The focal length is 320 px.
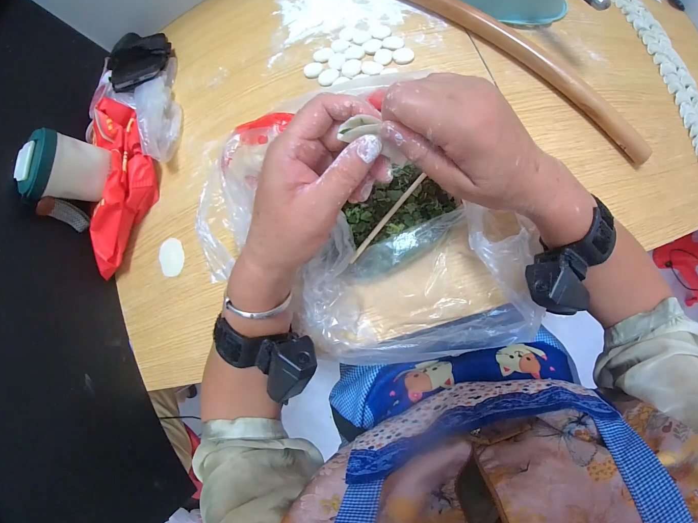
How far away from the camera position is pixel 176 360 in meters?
0.361

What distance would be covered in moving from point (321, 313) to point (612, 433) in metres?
0.256

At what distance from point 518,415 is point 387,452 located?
4.32 inches

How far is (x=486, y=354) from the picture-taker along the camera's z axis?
359 millimetres

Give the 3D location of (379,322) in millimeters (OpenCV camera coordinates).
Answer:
(28, 59, 297)

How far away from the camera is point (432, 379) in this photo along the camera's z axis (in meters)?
0.352

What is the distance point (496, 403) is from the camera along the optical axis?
202 millimetres

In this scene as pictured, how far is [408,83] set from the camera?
147mm

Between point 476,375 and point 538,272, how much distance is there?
0.190 m

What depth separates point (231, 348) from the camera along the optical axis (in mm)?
240

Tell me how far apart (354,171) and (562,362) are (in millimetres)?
390

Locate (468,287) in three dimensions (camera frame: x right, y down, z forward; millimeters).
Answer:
(109, 24, 272)

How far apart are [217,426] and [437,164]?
300 mm

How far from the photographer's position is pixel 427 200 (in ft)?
0.896

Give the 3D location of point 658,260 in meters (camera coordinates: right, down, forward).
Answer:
(1.228, -0.024, 0.804)

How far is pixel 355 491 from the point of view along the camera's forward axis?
18.7 cm

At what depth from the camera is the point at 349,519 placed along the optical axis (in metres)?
0.163
